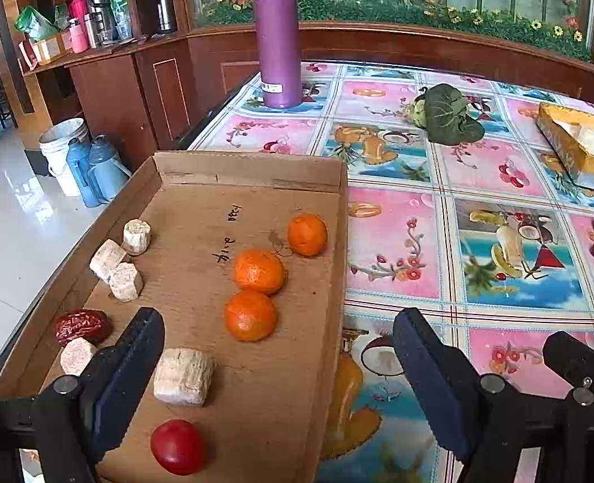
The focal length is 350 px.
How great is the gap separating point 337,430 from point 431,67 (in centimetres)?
132.6

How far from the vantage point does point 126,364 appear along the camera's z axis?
0.266 feet

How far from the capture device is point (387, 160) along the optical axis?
0.38m

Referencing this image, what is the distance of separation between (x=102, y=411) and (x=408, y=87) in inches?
23.40

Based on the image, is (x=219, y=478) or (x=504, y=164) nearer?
(x=219, y=478)

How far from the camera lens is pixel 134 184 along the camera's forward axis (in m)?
0.32

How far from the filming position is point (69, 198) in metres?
1.66

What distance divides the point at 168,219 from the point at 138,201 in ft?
0.13

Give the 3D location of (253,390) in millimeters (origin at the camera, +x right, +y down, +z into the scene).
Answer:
(-26, 92, 199)

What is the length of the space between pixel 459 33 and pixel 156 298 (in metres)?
1.34

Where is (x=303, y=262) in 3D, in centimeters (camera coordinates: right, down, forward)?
(0.5, 1.6, 27.3)

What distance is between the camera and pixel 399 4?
1072mm

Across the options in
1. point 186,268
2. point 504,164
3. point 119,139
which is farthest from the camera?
point 119,139

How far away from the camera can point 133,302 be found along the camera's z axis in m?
0.25

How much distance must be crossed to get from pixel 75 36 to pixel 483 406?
190.5cm

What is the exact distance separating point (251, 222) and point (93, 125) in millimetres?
1603

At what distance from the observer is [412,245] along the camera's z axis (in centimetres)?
28.7

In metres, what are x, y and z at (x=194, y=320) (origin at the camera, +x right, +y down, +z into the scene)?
(-0.072, 0.057, 0.236)

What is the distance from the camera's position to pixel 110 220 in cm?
28.3

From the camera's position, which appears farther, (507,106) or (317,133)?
(507,106)

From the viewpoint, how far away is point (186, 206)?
0.33 metres

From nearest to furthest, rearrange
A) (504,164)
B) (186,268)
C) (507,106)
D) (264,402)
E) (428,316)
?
(264,402) → (428,316) → (186,268) → (504,164) → (507,106)

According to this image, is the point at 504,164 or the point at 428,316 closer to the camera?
the point at 428,316
